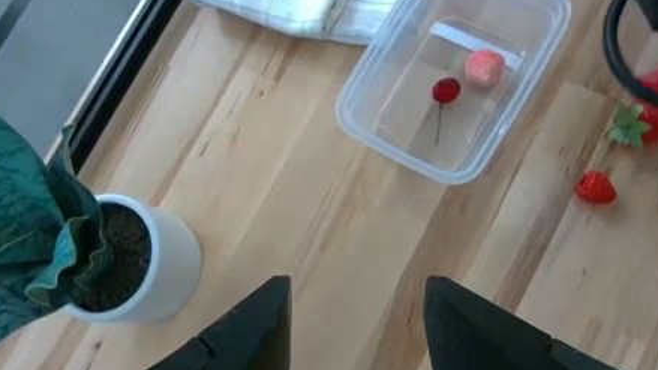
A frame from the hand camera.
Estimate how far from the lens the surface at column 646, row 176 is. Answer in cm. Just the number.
37.3
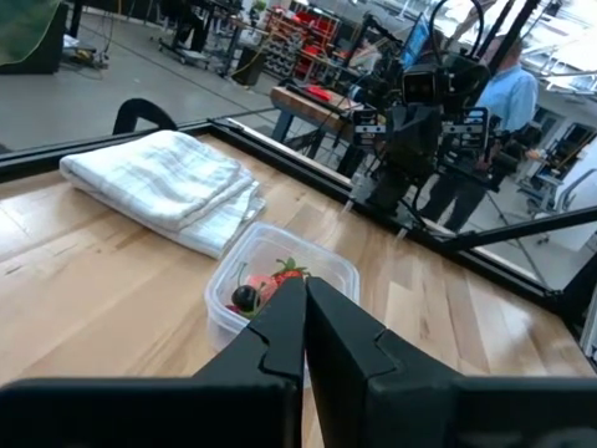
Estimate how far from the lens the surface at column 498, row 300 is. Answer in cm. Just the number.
67.6
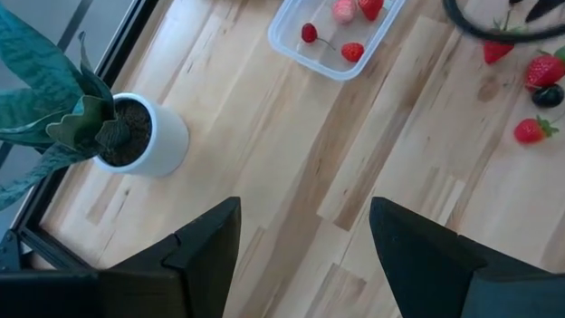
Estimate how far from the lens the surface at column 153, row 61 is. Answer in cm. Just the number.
44.1
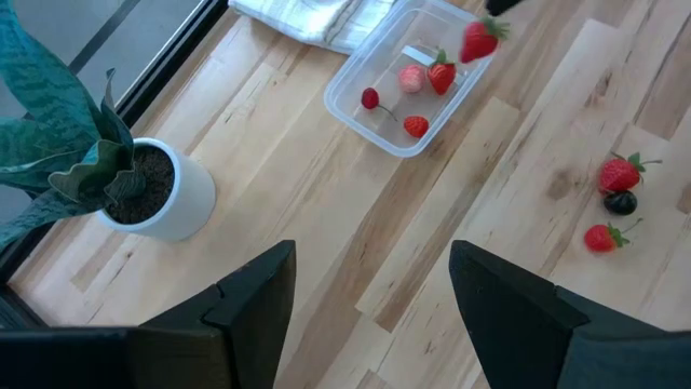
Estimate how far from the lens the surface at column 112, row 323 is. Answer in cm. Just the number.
39.1
